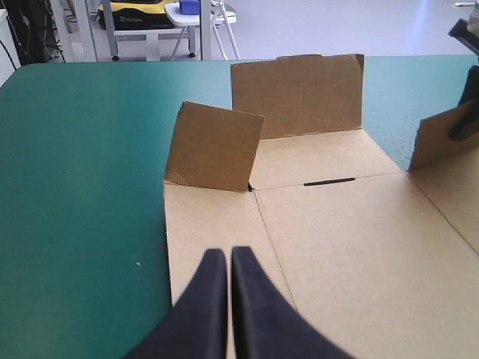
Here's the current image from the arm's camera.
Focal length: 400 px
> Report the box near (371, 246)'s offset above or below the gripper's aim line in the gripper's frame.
Shift 5.0 in down.
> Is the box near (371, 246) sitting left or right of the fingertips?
For the box near (371, 246), it's right.
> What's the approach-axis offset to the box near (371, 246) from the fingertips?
8.9 in in the pointing direction.
